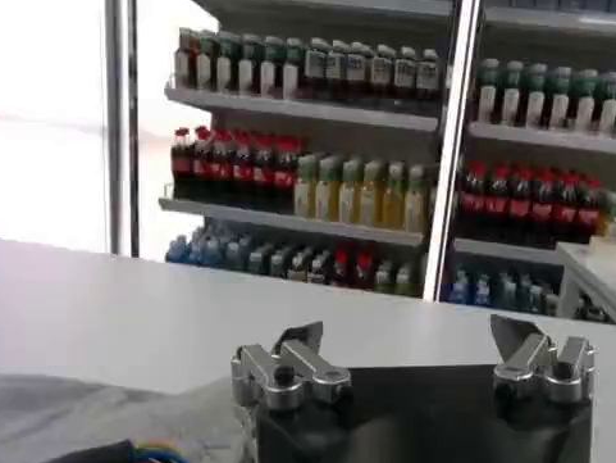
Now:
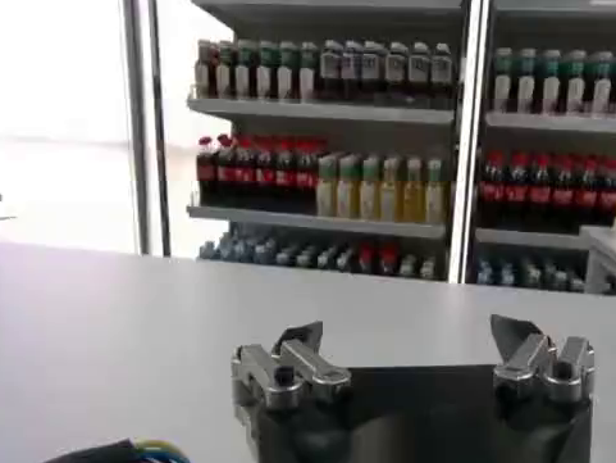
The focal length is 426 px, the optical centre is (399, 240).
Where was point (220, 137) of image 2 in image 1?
[198, 129]
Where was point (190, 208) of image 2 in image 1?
[162, 200]
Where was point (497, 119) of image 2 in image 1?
[480, 130]
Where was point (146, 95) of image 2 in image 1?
[125, 80]
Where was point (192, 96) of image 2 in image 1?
[171, 85]
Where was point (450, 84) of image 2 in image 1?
[435, 91]
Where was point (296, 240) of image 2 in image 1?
[271, 239]
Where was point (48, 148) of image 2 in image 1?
[15, 127]
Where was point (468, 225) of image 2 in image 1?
[446, 234]
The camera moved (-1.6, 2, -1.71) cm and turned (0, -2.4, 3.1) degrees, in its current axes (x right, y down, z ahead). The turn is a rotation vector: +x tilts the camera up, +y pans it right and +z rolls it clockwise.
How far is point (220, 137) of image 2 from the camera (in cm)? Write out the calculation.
Match in image 1: (198, 129)
Lens distortion: small
With the camera's turn undone = (198, 129) rotated by (0, 2.4, -3.1) degrees = (214, 141)
Disparity in x = 214 − 220 = -6 px, too small to triangulate
Depth ≈ 153.6 cm
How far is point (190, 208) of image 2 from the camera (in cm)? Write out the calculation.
Match in image 1: (162, 200)
Lens distortion: small
With the camera's turn undone = (162, 200) rotated by (0, 2.4, -3.1) degrees = (183, 213)
Disparity in x = 183 − 190 = -7 px, too small to triangulate
Depth ≈ 145.6 cm
